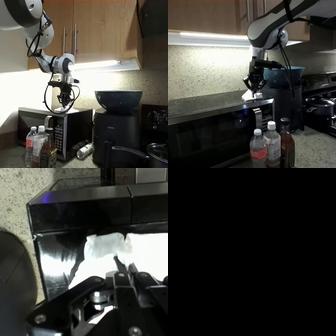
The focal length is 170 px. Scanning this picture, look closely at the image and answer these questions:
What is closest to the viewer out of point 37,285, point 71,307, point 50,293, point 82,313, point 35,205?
point 71,307

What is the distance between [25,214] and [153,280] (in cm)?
37.6

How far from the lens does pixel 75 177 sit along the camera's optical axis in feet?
1.304

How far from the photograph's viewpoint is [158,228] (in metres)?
0.164

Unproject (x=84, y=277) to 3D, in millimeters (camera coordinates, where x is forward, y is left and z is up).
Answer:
(169, 0, -25)

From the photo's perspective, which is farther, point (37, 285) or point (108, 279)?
point (37, 285)

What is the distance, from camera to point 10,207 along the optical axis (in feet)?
1.362

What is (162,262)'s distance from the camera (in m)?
0.168

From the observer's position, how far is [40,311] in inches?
3.64

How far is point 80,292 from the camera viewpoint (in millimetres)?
107

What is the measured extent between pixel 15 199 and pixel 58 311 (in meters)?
0.381

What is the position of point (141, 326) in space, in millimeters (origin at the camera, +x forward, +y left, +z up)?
(70, -24, -31)

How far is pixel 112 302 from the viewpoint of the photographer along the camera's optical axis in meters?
0.092

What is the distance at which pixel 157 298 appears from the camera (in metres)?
0.094

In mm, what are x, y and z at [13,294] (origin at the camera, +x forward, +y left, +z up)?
(342, 137, -82)

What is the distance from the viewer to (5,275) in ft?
1.078

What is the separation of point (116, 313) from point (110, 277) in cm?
4.5

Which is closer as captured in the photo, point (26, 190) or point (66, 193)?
point (66, 193)

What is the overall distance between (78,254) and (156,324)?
0.330 ft

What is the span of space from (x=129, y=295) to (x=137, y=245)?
0.073m

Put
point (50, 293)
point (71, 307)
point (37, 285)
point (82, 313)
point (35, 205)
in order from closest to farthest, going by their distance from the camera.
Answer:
point (71, 307) < point (82, 313) < point (35, 205) < point (50, 293) < point (37, 285)

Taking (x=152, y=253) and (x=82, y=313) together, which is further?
(x=152, y=253)

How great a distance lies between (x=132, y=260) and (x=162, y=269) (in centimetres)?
4.0
